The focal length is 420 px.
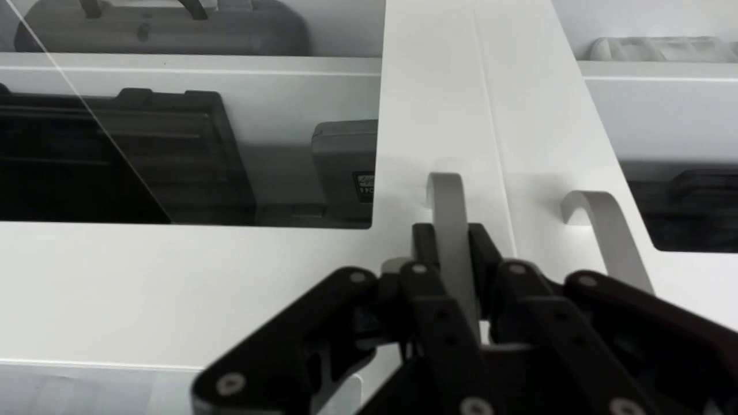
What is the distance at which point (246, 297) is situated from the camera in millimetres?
176

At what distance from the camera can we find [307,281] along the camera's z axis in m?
0.18

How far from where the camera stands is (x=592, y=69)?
0.36 metres

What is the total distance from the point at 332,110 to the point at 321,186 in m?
0.08

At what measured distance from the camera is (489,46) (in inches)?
11.31

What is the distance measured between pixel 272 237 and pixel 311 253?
2.0cm

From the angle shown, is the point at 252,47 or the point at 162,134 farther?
the point at 252,47

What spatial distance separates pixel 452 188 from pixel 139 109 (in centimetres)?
32.6

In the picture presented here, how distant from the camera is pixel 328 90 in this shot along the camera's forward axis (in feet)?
1.25

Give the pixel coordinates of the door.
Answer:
[173,283]

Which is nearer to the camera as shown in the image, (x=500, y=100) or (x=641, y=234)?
(x=641, y=234)

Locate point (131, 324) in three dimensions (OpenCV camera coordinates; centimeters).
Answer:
(-9.6, 4.6, 17.0)

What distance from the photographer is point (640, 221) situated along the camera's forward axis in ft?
0.67

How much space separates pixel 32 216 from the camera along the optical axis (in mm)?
461

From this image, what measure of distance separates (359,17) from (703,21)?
1.407 ft

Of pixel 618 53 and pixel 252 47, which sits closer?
pixel 252 47

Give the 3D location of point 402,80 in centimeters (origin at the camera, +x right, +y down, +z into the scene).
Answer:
(1.9, -8.0, 26.3)

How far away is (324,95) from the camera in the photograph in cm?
38.7
